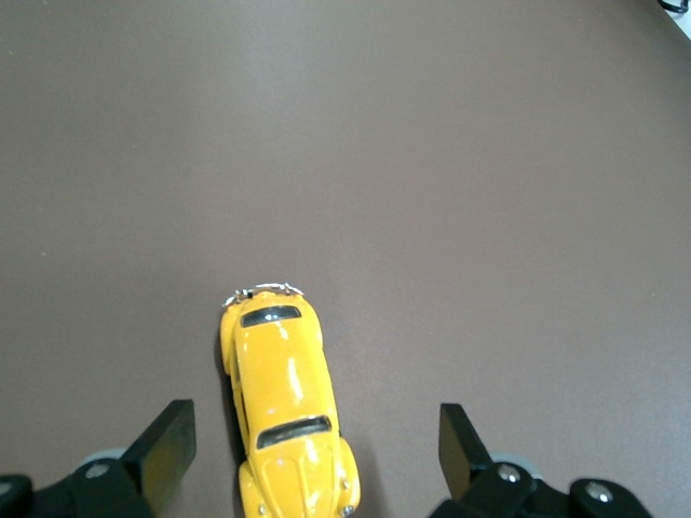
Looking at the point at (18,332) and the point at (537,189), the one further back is the point at (537,189).
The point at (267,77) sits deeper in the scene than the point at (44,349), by 11.3 cm.
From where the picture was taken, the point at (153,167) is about 24.5 cm away.
